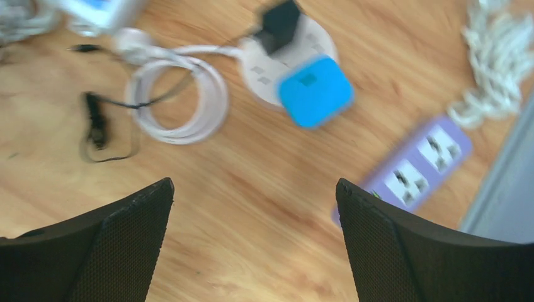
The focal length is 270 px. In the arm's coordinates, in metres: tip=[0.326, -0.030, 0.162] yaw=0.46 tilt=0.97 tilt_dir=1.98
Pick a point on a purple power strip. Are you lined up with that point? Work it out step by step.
Purple power strip: at (416, 170)
Spot straight below the gripper: (249, 180)
Gap right in the image ≈ 0.167 m
Gap up in the image ≈ 0.010 m
Image right, in the arm's axes = (cos(yaw), sin(yaw)) = (cos(0.46), sin(0.46)) = (0.896, 0.444)
Image up, in the arm's axes = (-sin(yaw), cos(yaw)) = (-0.444, 0.896)
Move = gap right × image right + gap up × image up = 0.167 × (0.896, 0.444) + 0.010 × (-0.444, 0.896) = (0.145, 0.083) m
Target = tip + move = (0.326, -0.030) + (0.145, 0.083) = (0.471, 0.053) m
Distance to move = √(0.145² + 0.083²) = 0.167 m
Lined up (within 0.02 m)? 0.167 ≥ 0.02, so no
